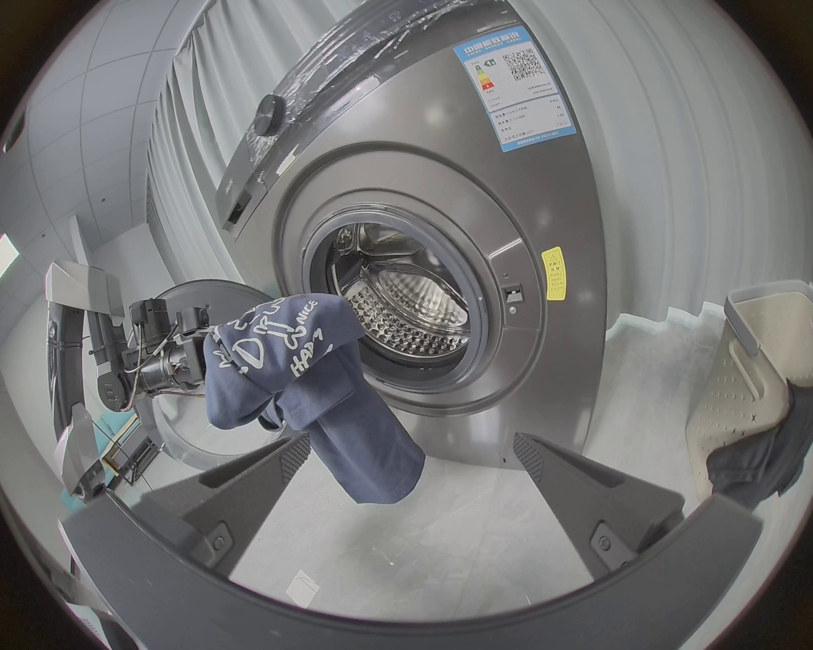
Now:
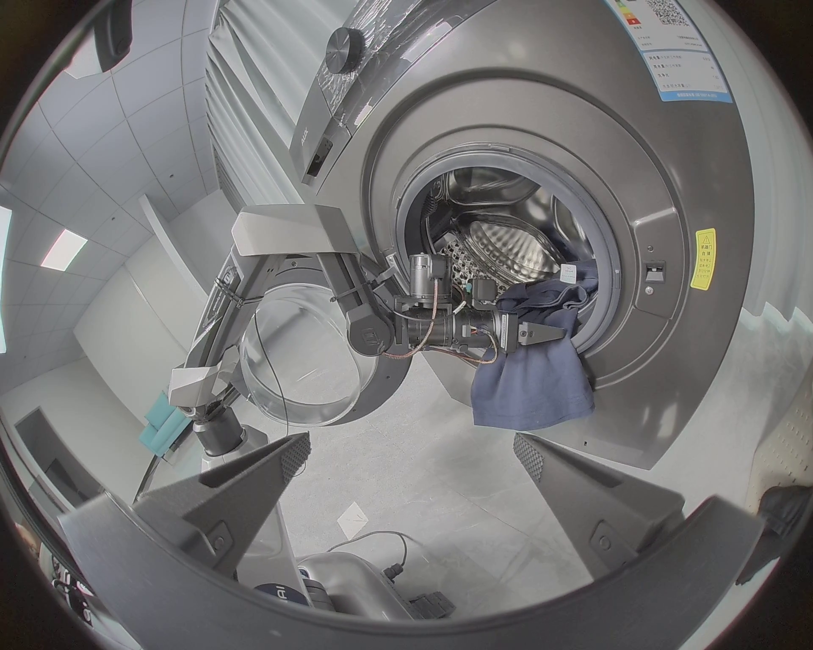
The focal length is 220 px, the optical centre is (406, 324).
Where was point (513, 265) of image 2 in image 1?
[421, 309]
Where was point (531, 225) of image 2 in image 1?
[431, 272]
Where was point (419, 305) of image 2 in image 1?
moved
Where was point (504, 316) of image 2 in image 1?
moved
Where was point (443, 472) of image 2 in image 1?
[374, 515]
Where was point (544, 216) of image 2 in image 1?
[438, 262]
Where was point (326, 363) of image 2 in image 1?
hidden
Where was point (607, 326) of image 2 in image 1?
[486, 347]
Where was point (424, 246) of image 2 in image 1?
[330, 292]
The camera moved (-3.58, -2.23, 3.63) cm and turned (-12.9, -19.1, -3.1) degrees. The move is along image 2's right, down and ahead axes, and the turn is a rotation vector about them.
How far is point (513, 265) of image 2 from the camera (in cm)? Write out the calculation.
In image 1: (421, 309)
Lens distortion: too large to triangulate
Depth ≈ 55.8 cm
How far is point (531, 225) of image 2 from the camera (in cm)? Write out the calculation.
In image 1: (431, 272)
Lens distortion: too large to triangulate
Depth ≈ 43.3 cm
